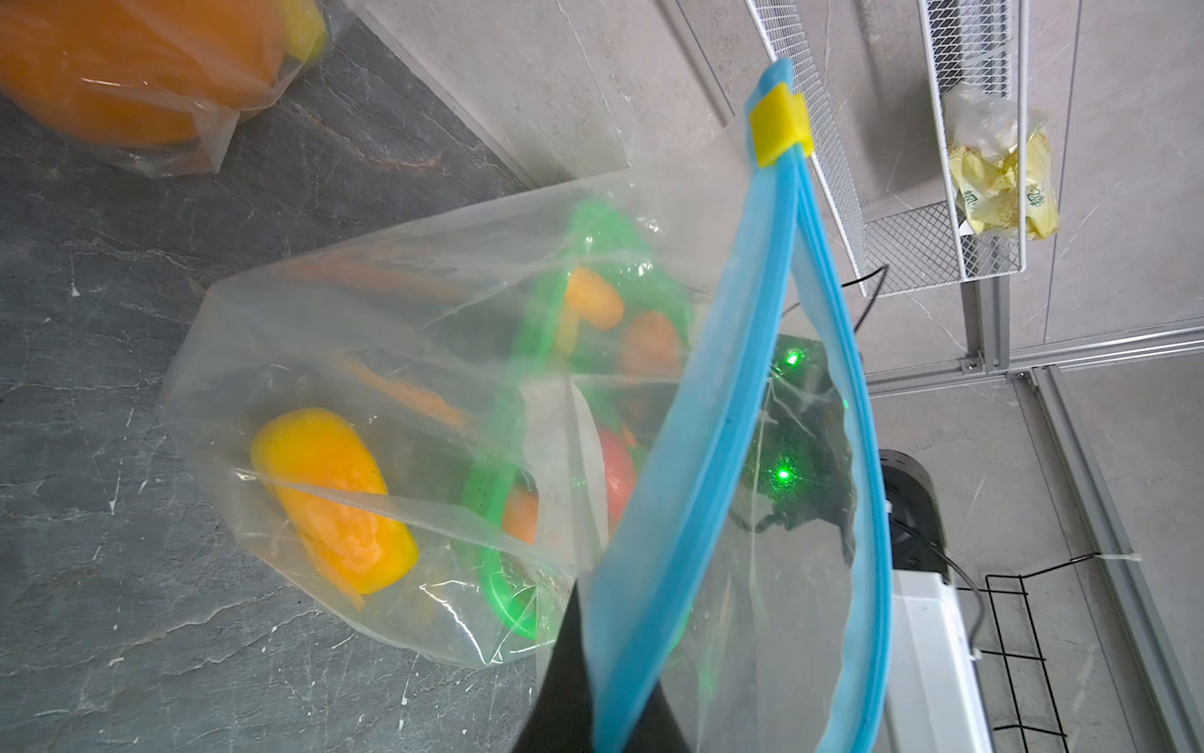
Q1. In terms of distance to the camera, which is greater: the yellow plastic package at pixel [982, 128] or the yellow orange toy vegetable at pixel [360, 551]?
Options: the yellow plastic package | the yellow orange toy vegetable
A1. the yellow plastic package

